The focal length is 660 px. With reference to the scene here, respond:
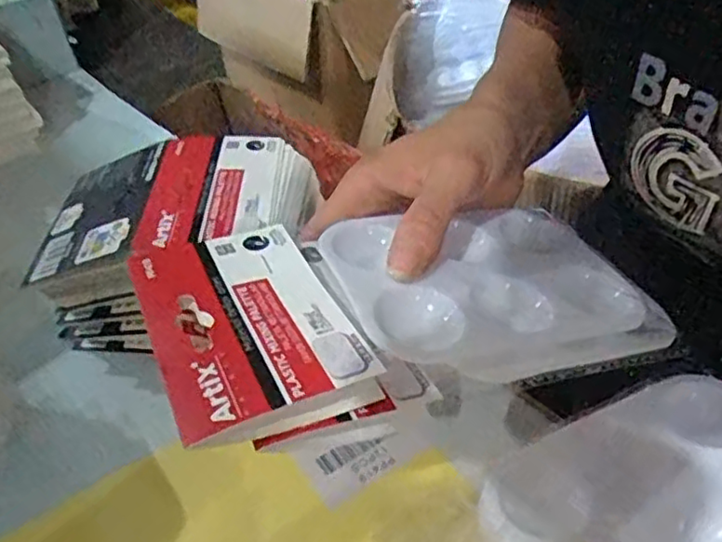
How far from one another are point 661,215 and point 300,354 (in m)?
0.186

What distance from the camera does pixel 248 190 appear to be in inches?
13.52

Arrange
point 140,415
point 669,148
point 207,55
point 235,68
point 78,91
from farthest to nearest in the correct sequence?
point 207,55
point 235,68
point 78,91
point 140,415
point 669,148

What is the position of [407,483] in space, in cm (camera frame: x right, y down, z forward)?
(2.1, 9.6, 29.7)

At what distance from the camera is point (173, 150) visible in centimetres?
37.2

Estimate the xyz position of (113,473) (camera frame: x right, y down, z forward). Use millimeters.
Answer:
(-122, 100, 323)

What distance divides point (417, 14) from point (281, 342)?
0.843 m

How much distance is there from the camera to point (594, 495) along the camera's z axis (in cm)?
24.5

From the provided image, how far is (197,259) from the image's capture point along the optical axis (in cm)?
25.5

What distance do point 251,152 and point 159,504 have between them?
0.626 feet

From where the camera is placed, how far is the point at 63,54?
25.95 inches

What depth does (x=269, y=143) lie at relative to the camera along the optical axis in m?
0.377

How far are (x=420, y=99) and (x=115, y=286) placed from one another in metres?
0.689

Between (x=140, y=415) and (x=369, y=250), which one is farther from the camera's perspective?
(x=140, y=415)

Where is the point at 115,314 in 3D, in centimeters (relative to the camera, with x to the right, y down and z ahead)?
(-12.8, 2.3, 34.3)

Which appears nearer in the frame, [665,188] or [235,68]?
[665,188]

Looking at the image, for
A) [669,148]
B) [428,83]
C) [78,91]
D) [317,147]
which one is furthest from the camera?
[428,83]

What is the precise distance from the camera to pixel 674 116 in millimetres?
267

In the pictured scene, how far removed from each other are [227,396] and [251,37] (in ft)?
5.747

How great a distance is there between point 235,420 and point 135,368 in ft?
0.647

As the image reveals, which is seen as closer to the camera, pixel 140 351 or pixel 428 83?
pixel 140 351

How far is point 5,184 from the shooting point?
21.47 inches

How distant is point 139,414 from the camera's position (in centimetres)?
34.9
